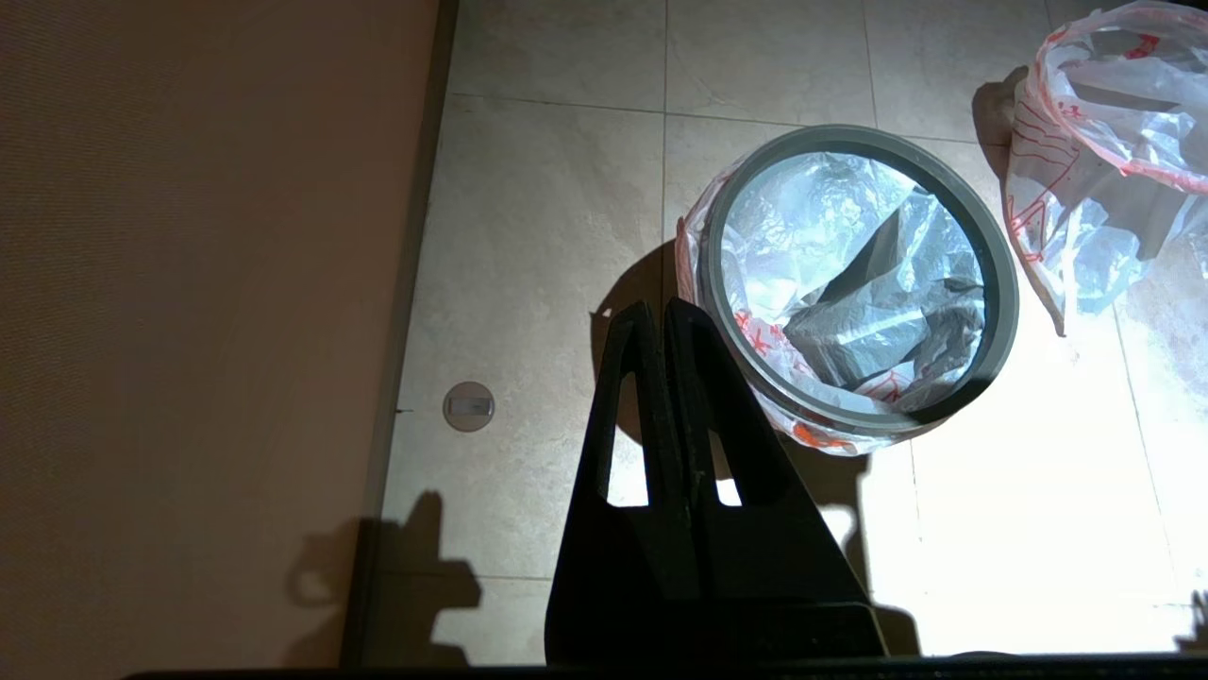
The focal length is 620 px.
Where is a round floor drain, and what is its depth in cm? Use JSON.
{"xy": [469, 406], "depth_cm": 70.2}
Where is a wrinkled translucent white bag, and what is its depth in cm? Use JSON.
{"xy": [822, 218], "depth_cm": 54.0}
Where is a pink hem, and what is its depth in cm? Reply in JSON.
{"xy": [1127, 168], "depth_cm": 69.9}
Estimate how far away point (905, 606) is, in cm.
68.0
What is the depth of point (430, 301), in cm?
73.5
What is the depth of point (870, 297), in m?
0.551
